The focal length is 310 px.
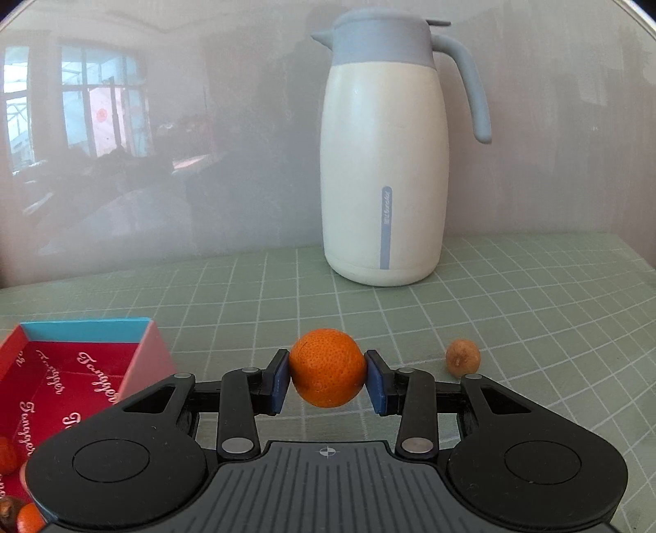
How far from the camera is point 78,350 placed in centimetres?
18.2

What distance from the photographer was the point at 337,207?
10.59 inches

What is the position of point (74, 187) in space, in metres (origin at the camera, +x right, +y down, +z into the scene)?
(-0.365, -0.138, 0.314)

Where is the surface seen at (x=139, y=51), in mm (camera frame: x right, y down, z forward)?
(-233, -287, 242)

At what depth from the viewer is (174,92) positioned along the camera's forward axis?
0.919 ft

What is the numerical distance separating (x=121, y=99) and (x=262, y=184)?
0.230 m

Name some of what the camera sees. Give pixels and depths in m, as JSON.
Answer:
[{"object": "red box", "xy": [82, 369], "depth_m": 0.190}, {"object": "orange", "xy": [326, 367], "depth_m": 0.120}, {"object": "grey lid", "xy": [383, 41], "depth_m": 0.187}, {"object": "green checked counter", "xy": [512, 328], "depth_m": 0.227}]

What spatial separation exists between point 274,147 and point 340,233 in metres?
0.143

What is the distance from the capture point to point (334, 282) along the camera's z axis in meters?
0.304

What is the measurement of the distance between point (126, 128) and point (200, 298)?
0.248 metres

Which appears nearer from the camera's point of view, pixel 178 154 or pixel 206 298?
pixel 206 298

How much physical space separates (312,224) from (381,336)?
195mm

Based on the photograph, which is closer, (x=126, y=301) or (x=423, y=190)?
(x=423, y=190)

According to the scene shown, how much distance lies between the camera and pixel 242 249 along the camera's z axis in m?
0.390

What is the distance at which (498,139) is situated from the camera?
332mm

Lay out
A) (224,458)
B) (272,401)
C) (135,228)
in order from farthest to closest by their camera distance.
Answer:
(135,228) → (272,401) → (224,458)

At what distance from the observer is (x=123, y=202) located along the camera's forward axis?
33.8 cm

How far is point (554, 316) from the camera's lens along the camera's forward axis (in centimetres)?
23.3
